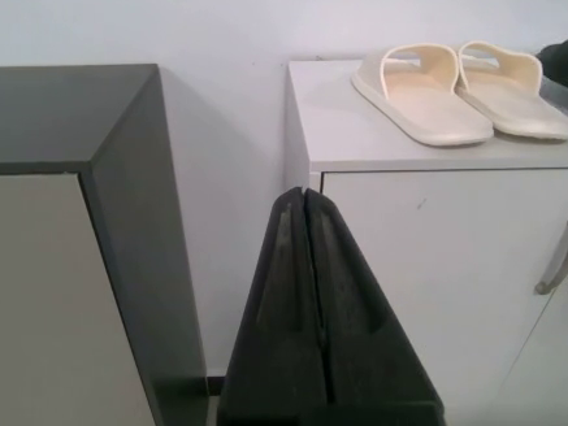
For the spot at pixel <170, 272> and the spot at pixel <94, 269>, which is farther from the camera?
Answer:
the spot at pixel <170, 272>
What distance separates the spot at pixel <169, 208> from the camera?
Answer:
approximately 68.9 centimetres
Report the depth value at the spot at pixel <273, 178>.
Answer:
approximately 76.7 centimetres
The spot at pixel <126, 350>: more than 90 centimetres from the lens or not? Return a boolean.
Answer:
false
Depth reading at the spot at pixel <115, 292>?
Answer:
approximately 45.2 centimetres
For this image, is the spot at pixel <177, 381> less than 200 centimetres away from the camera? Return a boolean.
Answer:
true
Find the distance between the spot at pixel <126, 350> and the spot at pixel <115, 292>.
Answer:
approximately 10.5 centimetres
